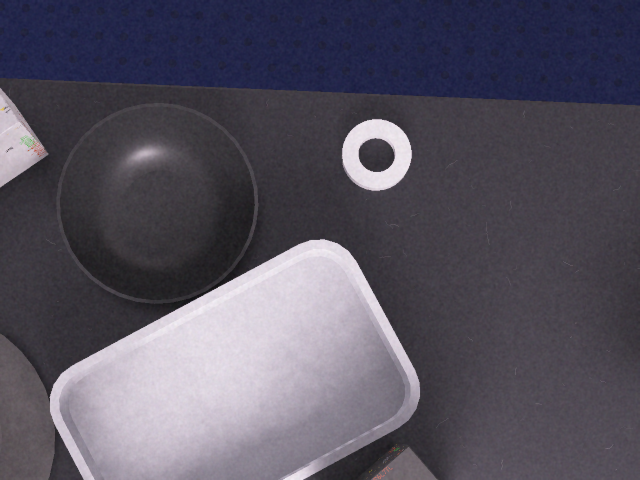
Going straight from the bowl at [157, 203] to point [186, 364] covers 0.5 ft.
From the viewpoint of this photo, point [568, 86] is 8.9 ft away.
The estimated distance from the bin at [244, 380] to point [146, 390] is 0.3 ft.
Comparing point [436, 75] with point [146, 390], the object at greater depth is point [436, 75].
